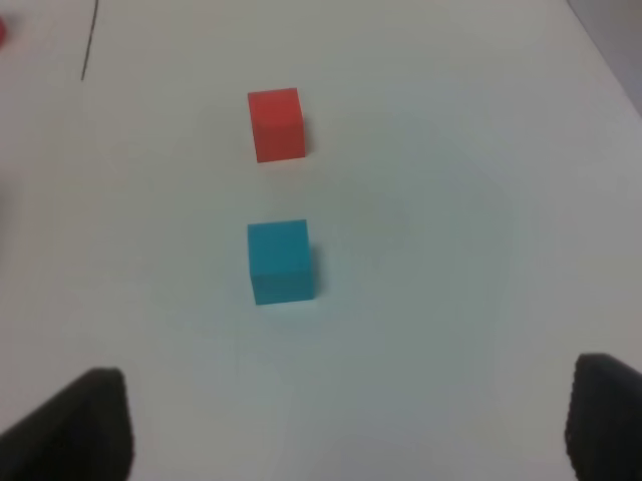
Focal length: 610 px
Prompt: sideways offset the blue cube @ <281, 260> vs gripper
Use centimetres. (Use "None" if it's out of view.)
Response: left by 2.2 centimeters

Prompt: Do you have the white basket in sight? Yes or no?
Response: no

Prompt: Locate a red cube and estimate the distance from the camera (centimetres). (Use "None" if it's out of view.)
Response: <276, 122>, 48.2 centimeters

